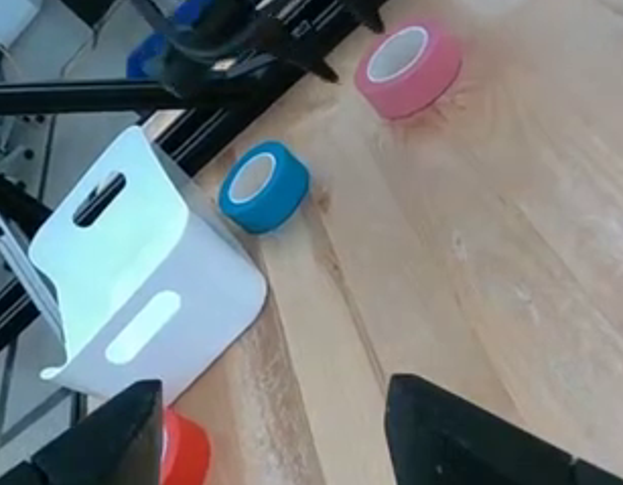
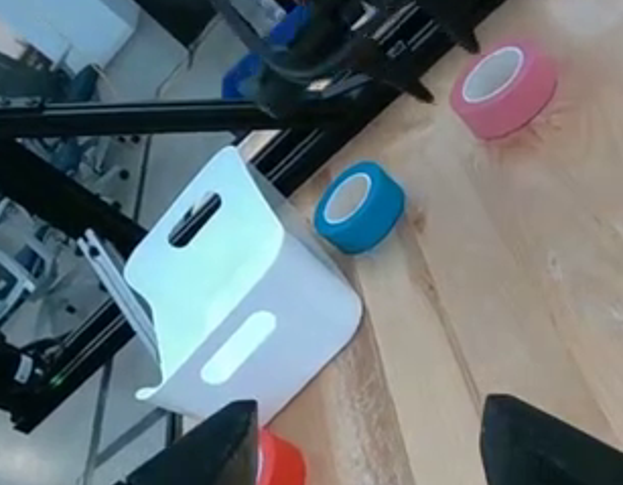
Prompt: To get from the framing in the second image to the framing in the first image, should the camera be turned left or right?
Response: Right

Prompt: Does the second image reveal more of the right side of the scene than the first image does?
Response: No

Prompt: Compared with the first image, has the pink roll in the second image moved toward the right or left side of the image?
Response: Right

